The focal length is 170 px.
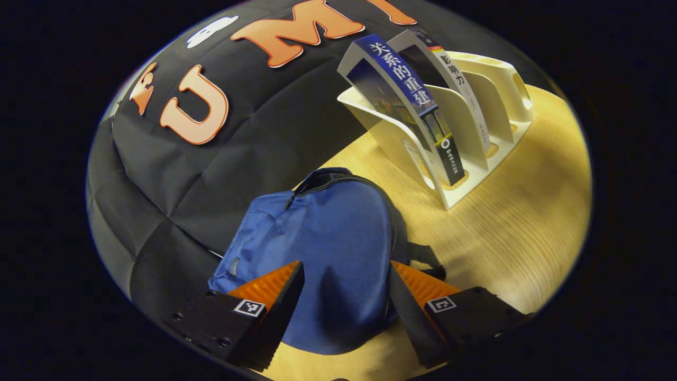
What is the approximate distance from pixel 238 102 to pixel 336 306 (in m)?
0.608

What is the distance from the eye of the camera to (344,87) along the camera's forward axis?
44.1 cm

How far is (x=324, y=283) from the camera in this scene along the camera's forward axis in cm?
15.5

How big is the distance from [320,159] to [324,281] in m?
0.531

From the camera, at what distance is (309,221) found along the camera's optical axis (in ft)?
0.815

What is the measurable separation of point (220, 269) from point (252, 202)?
22.8 centimetres

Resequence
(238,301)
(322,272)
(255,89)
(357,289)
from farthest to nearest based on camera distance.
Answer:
1. (255,89)
2. (322,272)
3. (357,289)
4. (238,301)

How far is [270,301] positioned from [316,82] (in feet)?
1.884

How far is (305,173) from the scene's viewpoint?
64.6 cm

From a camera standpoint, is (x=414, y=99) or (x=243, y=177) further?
(x=243, y=177)

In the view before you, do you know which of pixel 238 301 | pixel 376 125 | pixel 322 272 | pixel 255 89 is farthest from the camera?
pixel 255 89

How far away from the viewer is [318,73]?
390 millimetres

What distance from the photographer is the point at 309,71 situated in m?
0.379

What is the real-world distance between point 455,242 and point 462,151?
15.5 centimetres

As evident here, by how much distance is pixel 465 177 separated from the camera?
0.210 metres

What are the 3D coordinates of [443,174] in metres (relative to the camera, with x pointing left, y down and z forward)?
(-0.155, -0.033, 0.214)

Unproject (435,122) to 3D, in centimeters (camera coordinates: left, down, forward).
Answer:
(-11.0, -9.3, 15.3)

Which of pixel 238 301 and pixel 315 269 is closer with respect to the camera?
pixel 238 301

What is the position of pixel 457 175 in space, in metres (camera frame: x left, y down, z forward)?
(-0.180, -0.032, 0.209)

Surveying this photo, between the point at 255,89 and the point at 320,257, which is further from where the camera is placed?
the point at 255,89

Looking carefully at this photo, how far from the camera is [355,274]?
143mm

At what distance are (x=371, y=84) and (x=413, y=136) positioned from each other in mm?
118

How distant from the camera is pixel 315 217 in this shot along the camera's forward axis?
24.4cm
